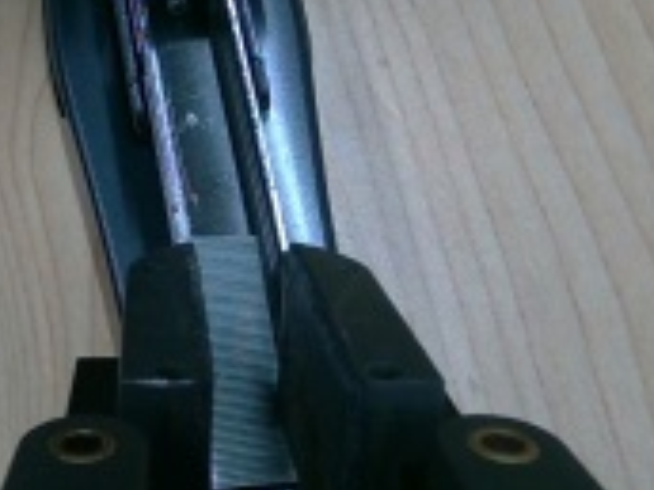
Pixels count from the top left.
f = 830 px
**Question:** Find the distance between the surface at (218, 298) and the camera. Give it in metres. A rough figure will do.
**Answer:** 0.11 metres

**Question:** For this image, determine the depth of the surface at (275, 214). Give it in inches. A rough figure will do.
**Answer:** 5 inches

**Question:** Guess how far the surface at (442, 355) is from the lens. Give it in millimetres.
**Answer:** 164 millimetres

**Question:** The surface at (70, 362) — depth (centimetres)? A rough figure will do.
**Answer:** 15 centimetres

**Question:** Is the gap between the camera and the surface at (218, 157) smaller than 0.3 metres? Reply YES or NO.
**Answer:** YES

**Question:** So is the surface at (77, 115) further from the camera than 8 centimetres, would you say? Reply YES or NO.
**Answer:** YES

